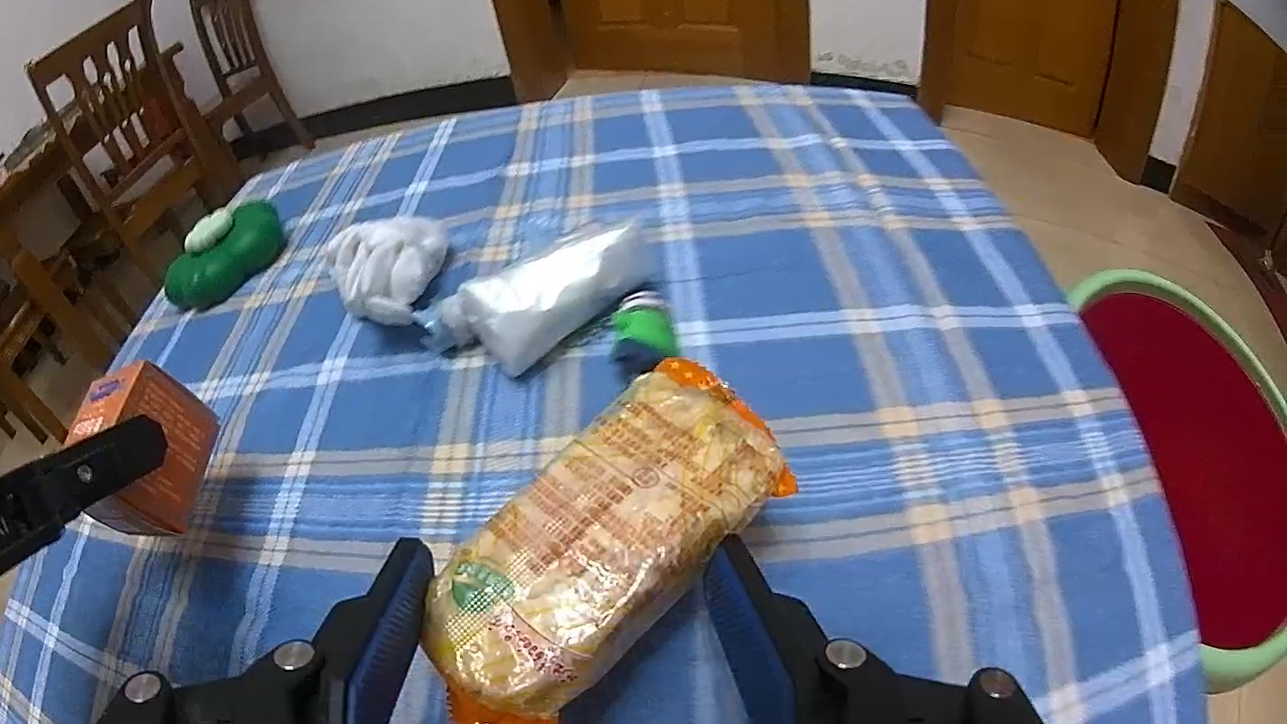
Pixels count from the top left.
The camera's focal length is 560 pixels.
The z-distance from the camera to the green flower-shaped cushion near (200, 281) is 28.1 centimetres.
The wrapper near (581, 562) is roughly 3.9 centimetres across.
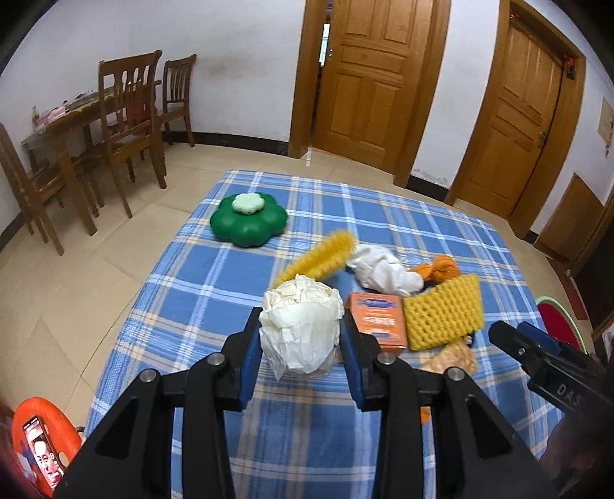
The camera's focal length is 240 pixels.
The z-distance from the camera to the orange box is 17.0 centimetres.
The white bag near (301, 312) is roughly 3.5 centimetres across.
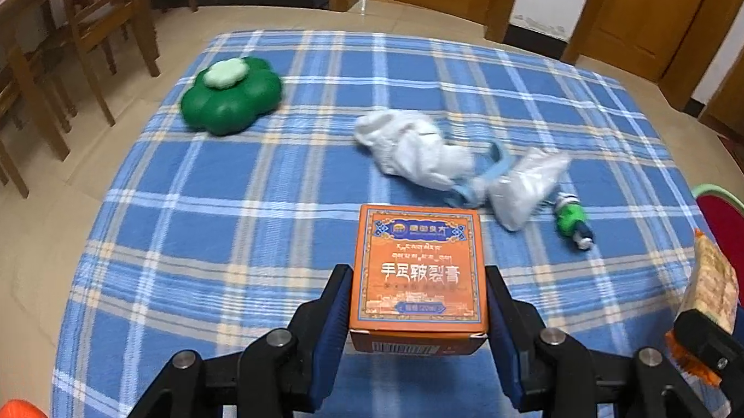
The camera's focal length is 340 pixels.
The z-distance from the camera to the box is 10.7 centimetres.
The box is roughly 4.3 centimetres across.
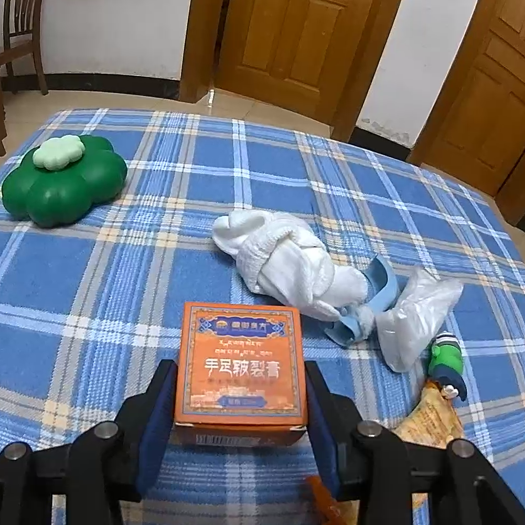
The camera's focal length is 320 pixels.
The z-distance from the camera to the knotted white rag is 15.8 centimetres.
